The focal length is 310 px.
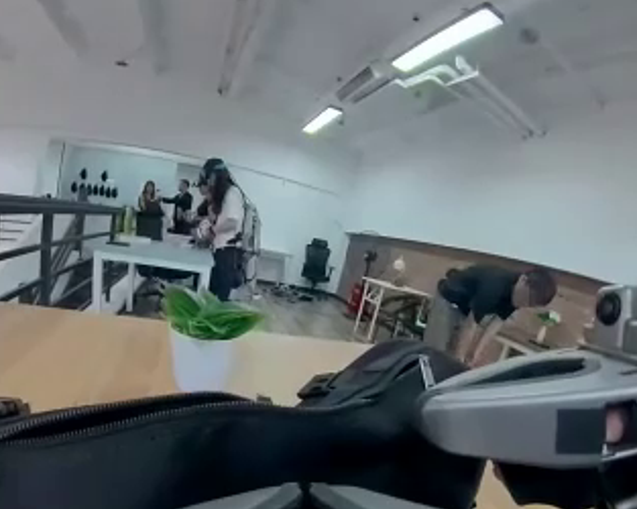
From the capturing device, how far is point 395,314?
392.5 centimetres

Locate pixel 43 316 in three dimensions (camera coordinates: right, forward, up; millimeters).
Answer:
(-596, 518, -100)

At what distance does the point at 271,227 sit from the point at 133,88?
3.652 meters

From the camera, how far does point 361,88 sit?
11.148 ft

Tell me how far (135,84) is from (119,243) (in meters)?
4.583

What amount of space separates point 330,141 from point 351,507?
6.334 meters

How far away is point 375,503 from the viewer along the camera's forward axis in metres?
0.074

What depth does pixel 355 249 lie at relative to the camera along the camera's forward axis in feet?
18.776

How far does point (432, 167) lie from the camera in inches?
169.44

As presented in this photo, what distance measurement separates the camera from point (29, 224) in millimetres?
3323

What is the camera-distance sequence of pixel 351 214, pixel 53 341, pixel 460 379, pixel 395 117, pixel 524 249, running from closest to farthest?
pixel 460 379 < pixel 53 341 < pixel 524 249 < pixel 395 117 < pixel 351 214

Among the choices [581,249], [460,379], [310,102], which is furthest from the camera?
[310,102]

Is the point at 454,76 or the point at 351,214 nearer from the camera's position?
the point at 454,76

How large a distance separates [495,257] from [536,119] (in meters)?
1.555

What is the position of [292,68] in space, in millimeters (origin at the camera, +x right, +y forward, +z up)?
(-346, 4364, 2725)

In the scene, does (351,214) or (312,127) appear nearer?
(312,127)

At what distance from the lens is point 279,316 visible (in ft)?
13.181

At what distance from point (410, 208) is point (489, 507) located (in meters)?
4.564

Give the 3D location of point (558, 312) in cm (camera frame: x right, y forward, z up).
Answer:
(216.2, 237.1, -40.1)

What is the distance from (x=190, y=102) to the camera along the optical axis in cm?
533.4

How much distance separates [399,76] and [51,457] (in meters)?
3.533

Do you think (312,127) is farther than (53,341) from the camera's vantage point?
Yes

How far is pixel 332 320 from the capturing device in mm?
4466
